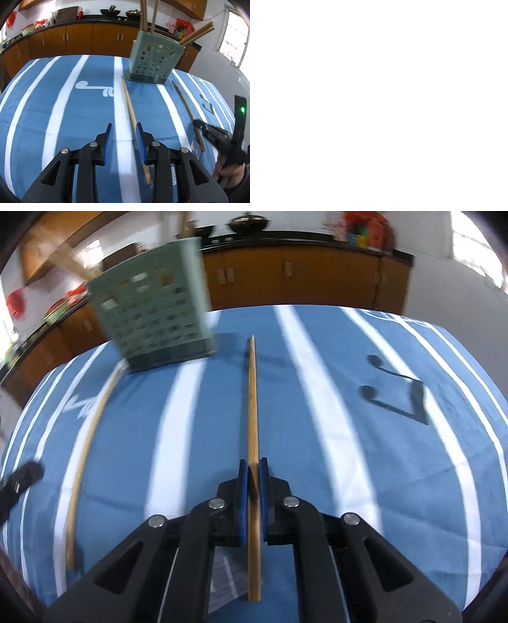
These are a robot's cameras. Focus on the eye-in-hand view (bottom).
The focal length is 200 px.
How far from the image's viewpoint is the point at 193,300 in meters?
0.167

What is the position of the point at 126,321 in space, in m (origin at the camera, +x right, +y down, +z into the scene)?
(-0.145, -0.110, 0.168)

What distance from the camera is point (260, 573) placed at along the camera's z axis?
0.277 ft

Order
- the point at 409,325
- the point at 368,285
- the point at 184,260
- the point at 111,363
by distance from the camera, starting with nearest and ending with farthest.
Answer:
the point at 184,260 < the point at 111,363 < the point at 409,325 < the point at 368,285

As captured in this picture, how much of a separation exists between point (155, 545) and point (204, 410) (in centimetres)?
13.2

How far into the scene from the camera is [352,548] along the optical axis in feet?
0.149

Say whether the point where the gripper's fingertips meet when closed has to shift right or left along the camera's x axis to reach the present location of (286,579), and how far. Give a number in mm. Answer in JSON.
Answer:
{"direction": "right", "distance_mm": 19}

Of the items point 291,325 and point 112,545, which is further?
point 291,325

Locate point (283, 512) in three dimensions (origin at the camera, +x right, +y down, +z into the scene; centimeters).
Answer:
(1.2, 3.7, 6.8)

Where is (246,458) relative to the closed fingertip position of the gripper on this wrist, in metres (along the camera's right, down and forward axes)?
(-0.006, -0.007, 0.009)

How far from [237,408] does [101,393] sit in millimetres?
204

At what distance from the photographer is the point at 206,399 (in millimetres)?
178

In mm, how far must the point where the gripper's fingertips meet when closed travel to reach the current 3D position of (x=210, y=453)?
38

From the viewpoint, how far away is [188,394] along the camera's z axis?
18.6 centimetres

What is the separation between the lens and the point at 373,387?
17.1 cm

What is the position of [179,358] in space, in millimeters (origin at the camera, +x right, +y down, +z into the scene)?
(-91, -74, 221)

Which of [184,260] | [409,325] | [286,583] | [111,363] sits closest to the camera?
[286,583]

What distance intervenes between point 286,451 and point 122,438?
0.153m

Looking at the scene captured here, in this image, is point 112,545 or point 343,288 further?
point 343,288

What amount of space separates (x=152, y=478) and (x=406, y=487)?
195mm

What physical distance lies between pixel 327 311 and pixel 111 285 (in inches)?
13.10

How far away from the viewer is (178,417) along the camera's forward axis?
16.8 cm

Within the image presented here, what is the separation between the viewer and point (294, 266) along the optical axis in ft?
3.230

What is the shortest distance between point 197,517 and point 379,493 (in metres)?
0.120

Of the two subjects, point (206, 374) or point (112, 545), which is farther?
point (206, 374)

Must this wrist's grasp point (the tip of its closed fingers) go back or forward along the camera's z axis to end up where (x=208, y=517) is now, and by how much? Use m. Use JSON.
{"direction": "back", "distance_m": 0.067}

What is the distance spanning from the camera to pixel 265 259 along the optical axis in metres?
0.939
